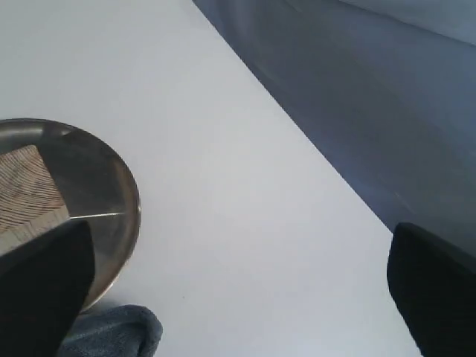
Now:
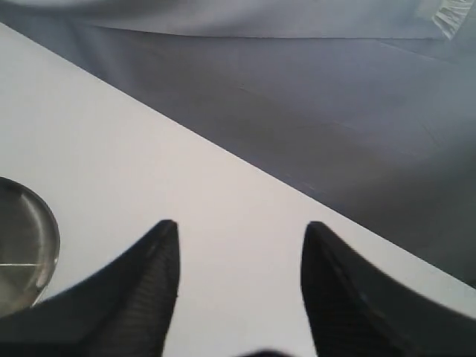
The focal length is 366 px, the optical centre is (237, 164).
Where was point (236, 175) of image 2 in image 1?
[338, 198]
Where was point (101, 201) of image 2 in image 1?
[190, 192]
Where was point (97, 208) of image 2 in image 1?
[184, 199]
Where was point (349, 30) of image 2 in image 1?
out of view
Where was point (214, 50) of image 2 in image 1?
[355, 17]
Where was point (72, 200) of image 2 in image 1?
[163, 182]
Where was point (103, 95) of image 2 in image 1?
[222, 59]
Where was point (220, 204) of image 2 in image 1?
[310, 231]
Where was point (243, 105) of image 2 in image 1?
[365, 89]
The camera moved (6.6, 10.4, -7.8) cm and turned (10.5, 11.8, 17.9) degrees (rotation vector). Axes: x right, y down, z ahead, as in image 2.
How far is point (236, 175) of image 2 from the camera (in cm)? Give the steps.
In image 1: (338, 198)
Lens distortion: small
With the camera's turn undone = (338, 198) rotated by (-10.5, -11.8, -17.9) degrees = (279, 243)
Disparity in y = 243 - 175 = 68 px
Pixels from centre = 243 - 164 = 79 px
Depth = (focal length * move down - pixels from centre * move ahead) / disparity = (366 * 10.4 - 79 * (-7.8)) / 68 = (3806.4 - (-616.2)) / 68 = 4422.6 / 68 = 65.0 cm
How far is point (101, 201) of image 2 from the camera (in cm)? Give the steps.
In image 1: (190, 192)
Lens distortion: small
With the camera's turn undone = (190, 192) rotated by (-10.5, -11.8, -17.9) degrees = (131, 290)
Disparity in y = 290 - 201 = 89 px
Pixels from centre = 290 - 164 = 126 px
Depth = (focal length * move down - pixels from centre * move ahead) / disparity = (366 * 10.4 - 126 * (-7.8)) / 89 = (3806.4 - (-982.8)) / 89 = 4789.2 / 89 = 53.8 cm
